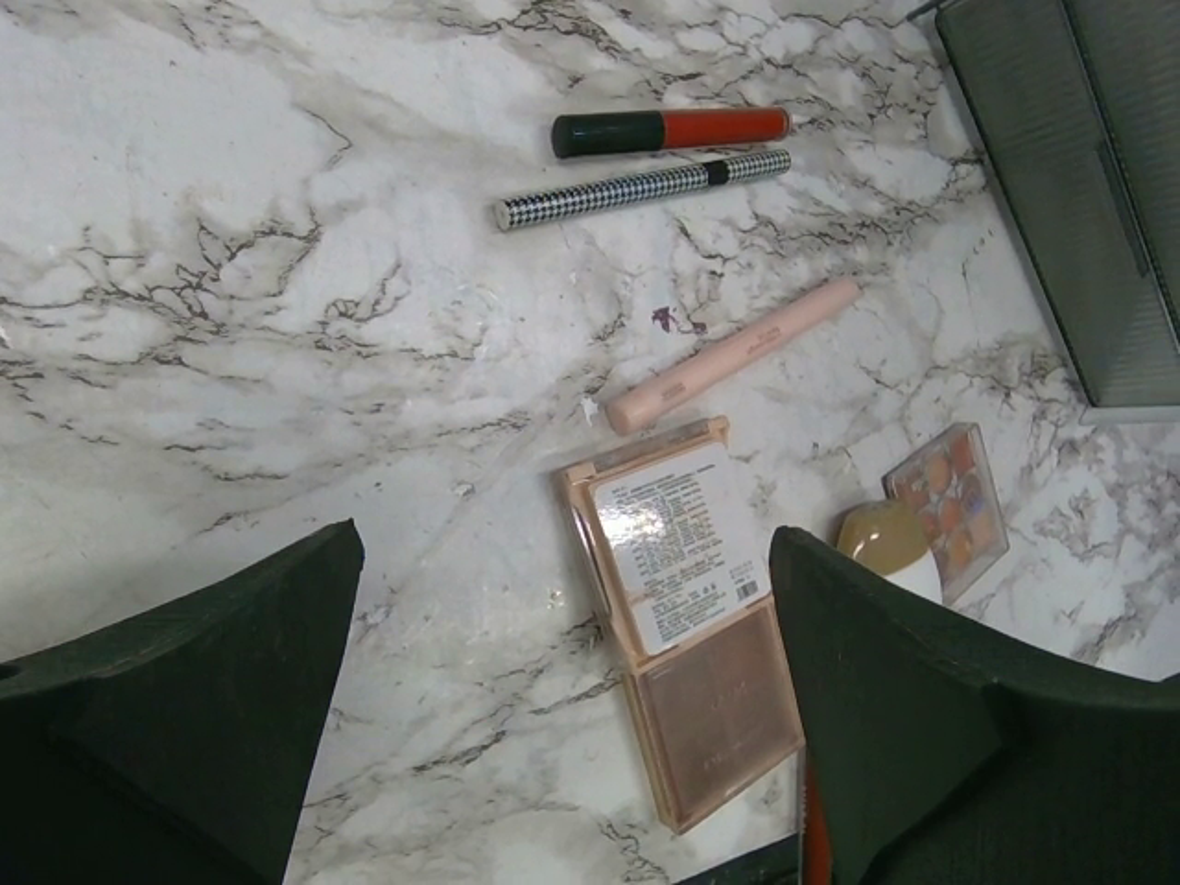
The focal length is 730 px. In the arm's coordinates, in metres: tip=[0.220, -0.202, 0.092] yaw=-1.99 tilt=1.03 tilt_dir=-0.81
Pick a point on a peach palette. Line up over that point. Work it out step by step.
Peach palette: at (944, 480)
Going straight down, the gripper lands at: (429, 523)
Error right in the picture: about 0.245 m
Error up in the picture: about 0.012 m
Picture right, in the arm's axes = (cos(yaw), sin(yaw)) = (cos(-1.99), sin(-1.99)) = (-0.407, -0.913)
Picture up, in the arm's axes = (-sin(yaw), cos(yaw)) = (0.913, -0.407)
Move = error right * picture right + error up * picture up = 0.245 * (-0.407, -0.913) + 0.012 * (0.913, -0.407) = (-0.089, -0.229) m
New position = tip + move = (0.220, -0.202) + (-0.089, -0.229) = (0.131, -0.431) m
Distance to move = sqrt((-0.089)^2 + (-0.229)^2) = 0.246 m
Lined up before moving (within 0.02 m)? 0.246 >= 0.02, so no
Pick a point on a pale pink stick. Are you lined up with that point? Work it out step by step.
Pale pink stick: at (633, 410)
Going straight down, the gripper lands at: (429, 523)
Error right in the picture: about 0.068 m
Error up in the picture: about 0.037 m
Picture right, in the arm's axes = (cos(yaw), sin(yaw)) = (cos(-1.99), sin(-1.99)) = (-0.407, -0.913)
Picture up, in the arm's axes = (-sin(yaw), cos(yaw)) = (0.913, -0.407)
Move = error right * picture right + error up * picture up = 0.068 * (-0.407, -0.913) + 0.037 * (0.913, -0.407) = (0.006, -0.077) m
New position = tip + move = (0.220, -0.202) + (0.006, -0.077) = (0.226, -0.279) m
Distance to move = sqrt(0.006^2 + (-0.077)^2) = 0.077 m
Lined up (within 0.02 m)? 0.077 >= 0.02, so no
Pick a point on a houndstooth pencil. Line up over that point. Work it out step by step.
Houndstooth pencil: at (649, 185)
Going straight down, the gripper lands at: (429, 523)
Error right in the picture: about 0.074 m
Error up in the picture: about 0.116 m
Picture right, in the arm's axes = (cos(yaw), sin(yaw)) = (cos(-1.99), sin(-1.99)) = (-0.407, -0.913)
Picture up, in the arm's axes = (-sin(yaw), cos(yaw)) = (0.913, -0.407)
Move = error right * picture right + error up * picture up = 0.074 * (-0.407, -0.913) + 0.116 * (0.913, -0.407) = (0.076, -0.115) m
New position = tip + move = (0.220, -0.202) + (0.076, -0.115) = (0.296, -0.317) m
Distance to move = sqrt(0.076^2 + (-0.115)^2) = 0.138 m
Lined up before moving (within 0.02 m)? 0.138 >= 0.02, so no
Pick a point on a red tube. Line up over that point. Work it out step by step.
Red tube: at (727, 124)
Going straight down, the gripper lands at: (429, 523)
Error right in the picture: about 0.106 m
Error up in the picture: about 0.143 m
Picture right, in the arm's axes = (cos(yaw), sin(yaw)) = (cos(-1.99), sin(-1.99)) = (-0.407, -0.913)
Picture up, in the arm's axes = (-sin(yaw), cos(yaw)) = (0.913, -0.407)
Move = error right * picture right + error up * picture up = 0.106 * (-0.407, -0.913) + 0.143 * (0.913, -0.407) = (0.087, -0.155) m
New position = tip + move = (0.220, -0.202) + (0.087, -0.155) = (0.307, -0.357) m
Distance to move = sqrt(0.087^2 + (-0.155)^2) = 0.178 m
Lined up before moving (within 0.02 m)? 0.178 >= 0.02, so no
